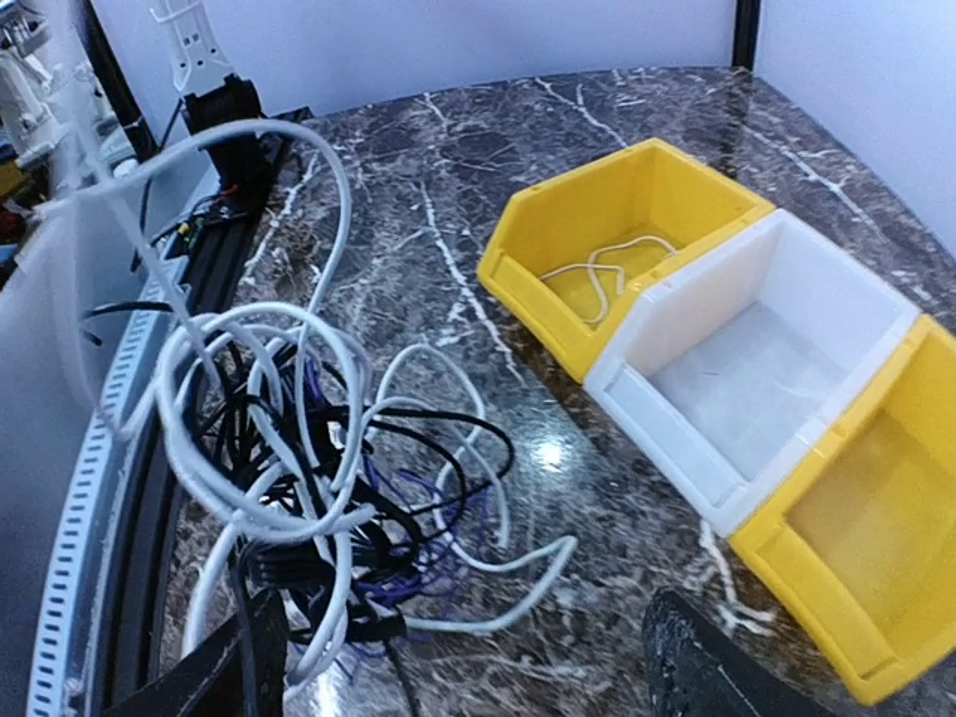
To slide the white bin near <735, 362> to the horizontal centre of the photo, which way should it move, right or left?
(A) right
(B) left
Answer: B
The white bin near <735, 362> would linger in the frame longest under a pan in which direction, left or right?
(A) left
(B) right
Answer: B
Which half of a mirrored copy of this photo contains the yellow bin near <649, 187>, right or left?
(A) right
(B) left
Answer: B
